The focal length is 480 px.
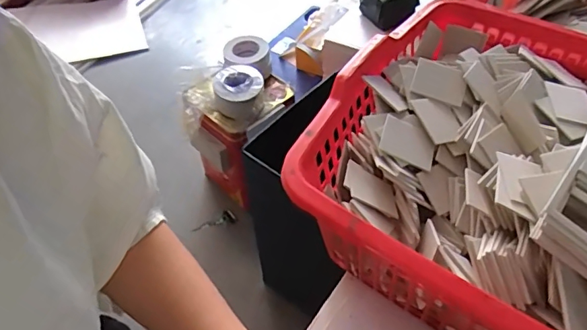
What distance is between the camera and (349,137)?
50.0 centimetres

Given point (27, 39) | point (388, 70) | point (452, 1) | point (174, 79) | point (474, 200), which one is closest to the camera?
point (27, 39)

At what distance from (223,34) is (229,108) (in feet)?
3.270

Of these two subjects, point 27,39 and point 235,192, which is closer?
point 27,39

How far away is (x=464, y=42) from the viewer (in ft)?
1.941

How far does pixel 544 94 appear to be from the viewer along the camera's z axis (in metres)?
0.486

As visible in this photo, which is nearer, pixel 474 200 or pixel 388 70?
pixel 474 200

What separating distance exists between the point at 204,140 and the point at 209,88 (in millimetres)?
142

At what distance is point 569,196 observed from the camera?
342mm

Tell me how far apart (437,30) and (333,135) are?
0.214 metres

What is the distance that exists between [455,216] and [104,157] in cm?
30.7

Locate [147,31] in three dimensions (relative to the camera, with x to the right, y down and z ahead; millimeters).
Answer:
(-648, -591, 2139)

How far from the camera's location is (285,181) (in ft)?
1.350

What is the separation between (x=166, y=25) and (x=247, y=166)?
4.158ft

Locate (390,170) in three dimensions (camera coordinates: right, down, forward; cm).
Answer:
(8.9, 0.5, 44.3)

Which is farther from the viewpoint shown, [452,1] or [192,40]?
[192,40]

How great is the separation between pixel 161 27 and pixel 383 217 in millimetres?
2000

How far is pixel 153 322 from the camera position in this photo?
0.417m

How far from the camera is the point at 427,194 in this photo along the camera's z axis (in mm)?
451

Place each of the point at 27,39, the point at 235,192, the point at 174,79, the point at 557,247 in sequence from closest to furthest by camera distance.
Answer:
the point at 27,39, the point at 557,247, the point at 235,192, the point at 174,79

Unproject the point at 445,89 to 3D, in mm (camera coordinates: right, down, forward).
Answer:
(154, -76, 491)

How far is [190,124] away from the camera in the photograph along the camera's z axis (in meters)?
1.270

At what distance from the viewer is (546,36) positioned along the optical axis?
21.18 inches
